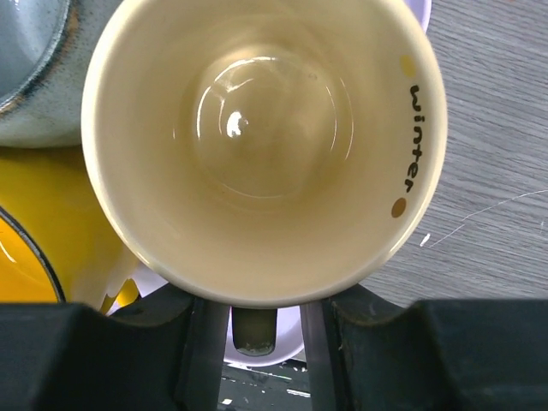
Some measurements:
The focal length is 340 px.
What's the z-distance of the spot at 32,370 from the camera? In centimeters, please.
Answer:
~3.1 centimeters
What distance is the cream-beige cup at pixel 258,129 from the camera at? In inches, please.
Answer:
~5.2 inches
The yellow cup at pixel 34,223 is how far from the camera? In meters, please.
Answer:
~0.095 meters
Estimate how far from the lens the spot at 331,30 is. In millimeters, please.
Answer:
~90 millimeters
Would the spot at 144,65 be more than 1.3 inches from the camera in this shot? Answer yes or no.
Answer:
Yes
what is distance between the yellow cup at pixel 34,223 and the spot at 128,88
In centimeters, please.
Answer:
~4.8 centimeters
